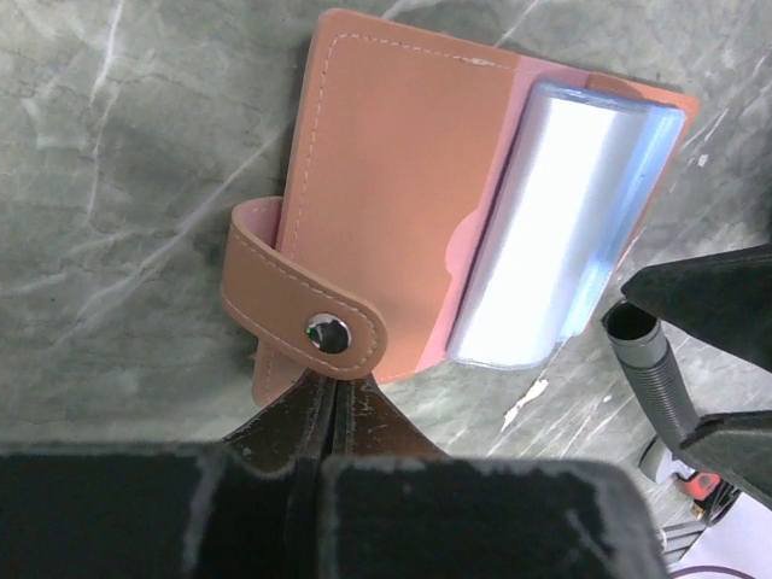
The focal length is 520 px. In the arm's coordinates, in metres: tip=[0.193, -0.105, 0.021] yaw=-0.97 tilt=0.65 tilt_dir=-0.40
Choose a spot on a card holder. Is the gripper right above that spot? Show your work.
Card holder: at (414, 93)
Where the gripper would land: (320, 329)
Error right in the picture ~ 0.019 m
Error up in the picture ~ 0.069 m
Picture right, in the arm's axes = (cos(yaw), sin(yaw)) = (cos(-0.97), sin(-0.97)) = (0.565, -0.825)
Picture up, in the arm's axes = (-sin(yaw), cos(yaw)) = (0.825, 0.565)
Move = error right * picture right + error up * picture up = 0.019 * (0.565, -0.825) + 0.069 * (0.825, 0.565) = (0.068, 0.023) m
Target = tip + move = (0.193, -0.105) + (0.068, 0.023) = (0.261, -0.082) m
Distance to move = sqrt(0.068**2 + 0.023**2) = 0.072 m
Lined up (within 0.02 m)? 0.072 >= 0.02, so no
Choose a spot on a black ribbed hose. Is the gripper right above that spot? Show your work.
Black ribbed hose: at (638, 338)
Where the gripper would land: (320, 329)
Error right in the picture ~ 0.161 m
Error up in the picture ~ -0.056 m
Picture right, in the arm's axes = (cos(yaw), sin(yaw)) = (cos(-0.97), sin(-0.97)) = (0.565, -0.825)
Picture up, in the arm's axes = (-sin(yaw), cos(yaw)) = (0.825, 0.565)
Move = error right * picture right + error up * picture up = 0.161 * (0.565, -0.825) + (-0.056) * (0.825, 0.565) = (0.045, -0.164) m
Target = tip + move = (0.193, -0.105) + (0.045, -0.164) = (0.238, -0.269) m
Distance to move = sqrt(0.045**2 + (-0.164)**2) = 0.170 m
Lined up (within 0.02 m)? 0.170 >= 0.02, so no
